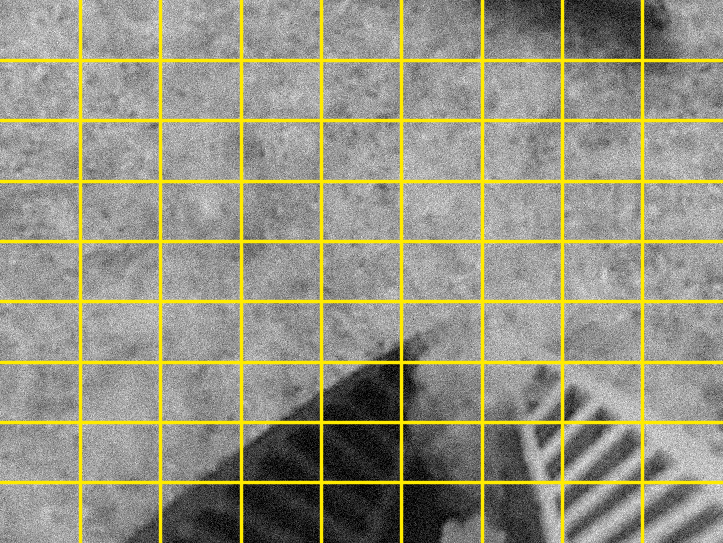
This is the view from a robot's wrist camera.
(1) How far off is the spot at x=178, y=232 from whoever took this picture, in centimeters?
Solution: 14.5 cm
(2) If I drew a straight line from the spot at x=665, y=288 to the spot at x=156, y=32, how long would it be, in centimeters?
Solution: 6.4 cm
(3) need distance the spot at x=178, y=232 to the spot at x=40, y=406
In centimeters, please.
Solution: 2.5 cm
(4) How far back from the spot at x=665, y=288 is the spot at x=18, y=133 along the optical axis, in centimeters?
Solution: 2.1 cm
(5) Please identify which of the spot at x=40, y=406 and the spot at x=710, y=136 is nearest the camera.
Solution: the spot at x=710, y=136
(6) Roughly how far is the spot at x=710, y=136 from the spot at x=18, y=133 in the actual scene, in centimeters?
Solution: 7.8 cm
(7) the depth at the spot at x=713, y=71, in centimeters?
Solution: 12.8 cm
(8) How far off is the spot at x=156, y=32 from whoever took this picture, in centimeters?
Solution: 14.6 cm
